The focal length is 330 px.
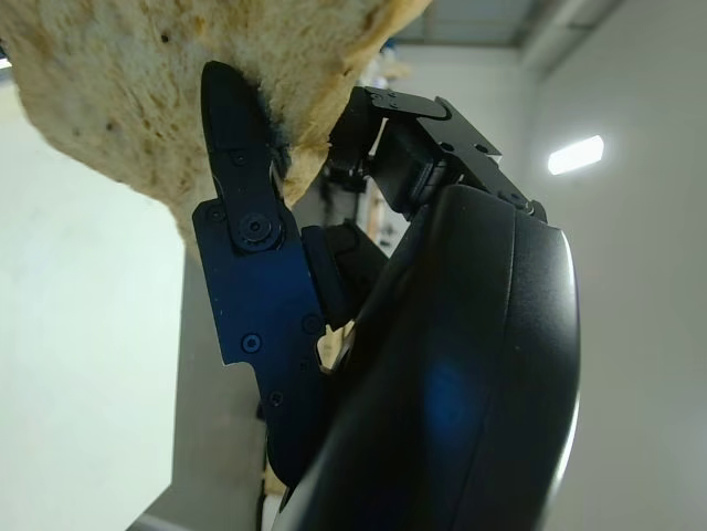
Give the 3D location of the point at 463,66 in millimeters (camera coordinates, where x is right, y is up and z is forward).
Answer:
(1473, 2388, 4069)

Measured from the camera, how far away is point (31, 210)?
1.157ft

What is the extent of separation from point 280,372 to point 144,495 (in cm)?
73.8

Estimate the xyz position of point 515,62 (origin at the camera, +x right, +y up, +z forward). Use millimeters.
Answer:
(2042, 2364, 3926)

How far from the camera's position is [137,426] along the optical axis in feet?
1.820

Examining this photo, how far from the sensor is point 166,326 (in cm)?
59.5

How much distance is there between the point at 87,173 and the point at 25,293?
0.158 metres

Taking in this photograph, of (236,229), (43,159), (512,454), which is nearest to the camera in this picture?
(512,454)

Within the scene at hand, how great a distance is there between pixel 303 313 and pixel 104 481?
644 millimetres

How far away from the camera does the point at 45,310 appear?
1.254 ft

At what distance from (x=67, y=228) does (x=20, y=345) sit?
14.0cm

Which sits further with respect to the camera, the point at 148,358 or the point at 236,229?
the point at 148,358

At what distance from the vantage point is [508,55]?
3.945m

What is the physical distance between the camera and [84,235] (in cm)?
41.9

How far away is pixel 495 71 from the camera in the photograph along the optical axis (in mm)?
3980

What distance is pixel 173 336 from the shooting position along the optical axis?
621 mm

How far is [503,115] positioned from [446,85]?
0.778 m

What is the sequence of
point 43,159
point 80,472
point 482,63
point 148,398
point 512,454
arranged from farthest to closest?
1. point 482,63
2. point 148,398
3. point 80,472
4. point 43,159
5. point 512,454

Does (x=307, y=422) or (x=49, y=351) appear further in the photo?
(x=49, y=351)

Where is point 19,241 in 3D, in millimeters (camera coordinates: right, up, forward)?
(-342, 21, 344)

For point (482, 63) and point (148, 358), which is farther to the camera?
point (482, 63)

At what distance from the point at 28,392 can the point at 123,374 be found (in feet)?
0.467

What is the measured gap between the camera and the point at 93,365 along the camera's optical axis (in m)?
0.457
